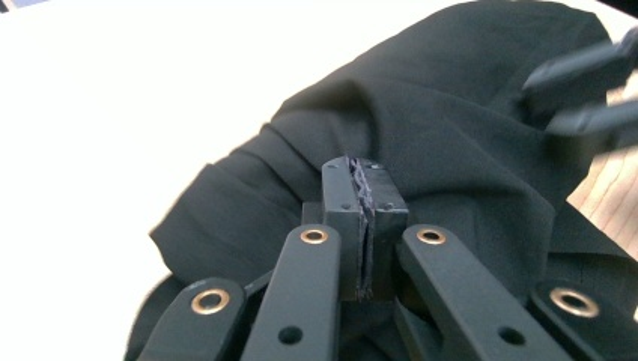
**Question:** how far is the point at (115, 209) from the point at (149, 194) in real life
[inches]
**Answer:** 0.7

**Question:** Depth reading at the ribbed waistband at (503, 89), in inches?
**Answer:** not found

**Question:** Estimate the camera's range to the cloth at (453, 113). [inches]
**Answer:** 6.0

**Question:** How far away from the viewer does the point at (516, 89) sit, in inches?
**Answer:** 6.7

